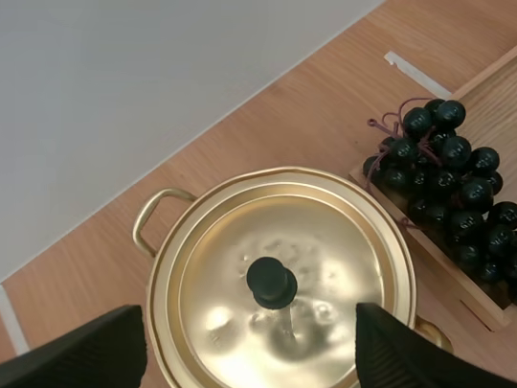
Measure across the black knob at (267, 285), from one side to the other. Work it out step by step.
Physical size ≈ 2.5 cm
Edge pixels: (255, 298), (286, 267)
Size in the image = sqrt((286 - 255)^2 + (298 - 267)^2) = 44 px
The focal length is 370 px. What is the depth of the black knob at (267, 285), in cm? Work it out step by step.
Distance from the camera = focal length * physical size / size in the image = 370 * 2.5 / 44 = 21.0 cm
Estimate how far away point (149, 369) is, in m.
0.303
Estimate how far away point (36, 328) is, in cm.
33.5
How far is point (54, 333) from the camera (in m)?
0.329
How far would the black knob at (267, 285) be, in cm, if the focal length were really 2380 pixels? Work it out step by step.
Distance from the camera = focal length * physical size / size in the image = 2380 * 2.5 / 44 = 135.2 cm
